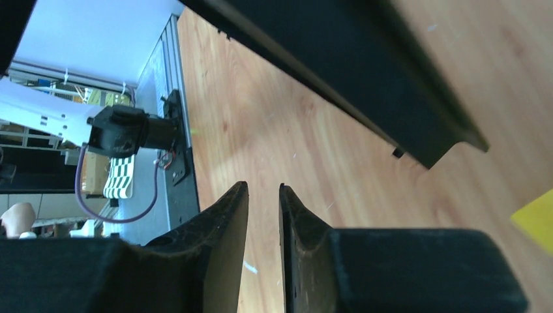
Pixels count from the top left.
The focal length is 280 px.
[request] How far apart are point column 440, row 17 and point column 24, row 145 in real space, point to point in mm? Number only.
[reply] 5571
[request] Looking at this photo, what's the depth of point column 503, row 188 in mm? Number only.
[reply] 177
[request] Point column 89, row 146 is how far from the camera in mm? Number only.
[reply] 467
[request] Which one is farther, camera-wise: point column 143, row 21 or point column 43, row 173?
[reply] point column 43, row 173
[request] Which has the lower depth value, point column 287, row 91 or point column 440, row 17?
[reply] point column 440, row 17
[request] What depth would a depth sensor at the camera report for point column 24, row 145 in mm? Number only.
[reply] 4191
